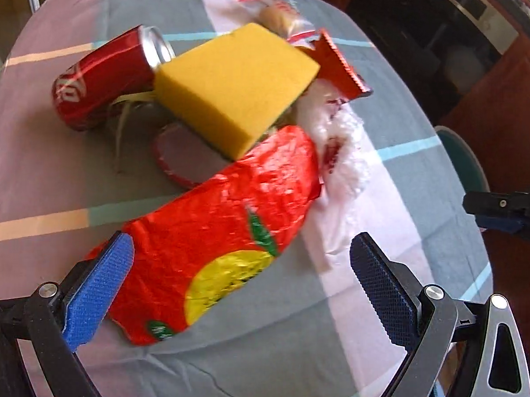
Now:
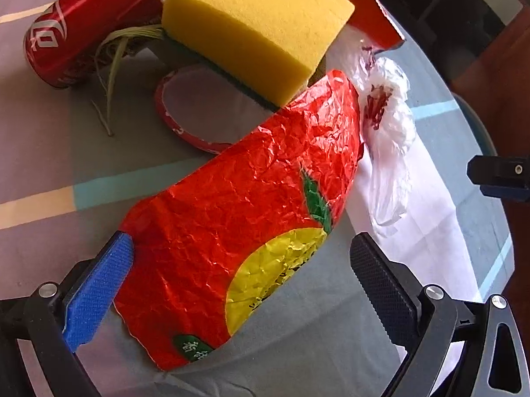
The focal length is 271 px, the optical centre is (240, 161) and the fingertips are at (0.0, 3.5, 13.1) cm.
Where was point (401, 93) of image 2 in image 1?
[354, 143]
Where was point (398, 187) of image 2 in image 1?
[346, 222]
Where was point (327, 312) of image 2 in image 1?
[280, 320]
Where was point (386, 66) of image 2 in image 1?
[344, 118]
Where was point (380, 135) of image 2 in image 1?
[334, 178]
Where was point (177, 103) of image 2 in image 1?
[172, 149]
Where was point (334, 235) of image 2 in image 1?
[282, 257]
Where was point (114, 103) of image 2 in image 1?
[122, 146]
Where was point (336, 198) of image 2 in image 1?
[279, 229]
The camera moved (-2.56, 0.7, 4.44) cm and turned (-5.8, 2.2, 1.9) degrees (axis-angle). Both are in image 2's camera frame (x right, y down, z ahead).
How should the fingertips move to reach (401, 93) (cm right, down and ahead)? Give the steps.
Same point in image 1: (354, 143)
Lens distortion: too large to triangulate
Depth by eye ≈ 14.9 cm
Right of the camera ≈ 10.5 cm
Down from the camera ≈ -4.4 cm
Offset = (right, down, depth) - fingertips = (10.5, -4.4, 14.9) - (0.0, 3.5, 13.1) = (10.5, -7.9, 1.8) cm
Is that point where the fingertips would close? no
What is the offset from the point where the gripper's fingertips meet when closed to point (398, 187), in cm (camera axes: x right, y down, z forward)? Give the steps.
Same point in image 1: (346, 222)
Lens distortion: too large to triangulate
Depth by eye ≈ 15.5 cm
Right of the camera ≈ 10.4 cm
Down from the camera ≈ 1.7 cm
Offset = (right, down, depth) - fingertips = (10.4, 1.7, 15.5) - (0.0, 3.5, 13.1) = (10.4, -1.8, 2.4) cm
Is that point where the fingertips would close? no
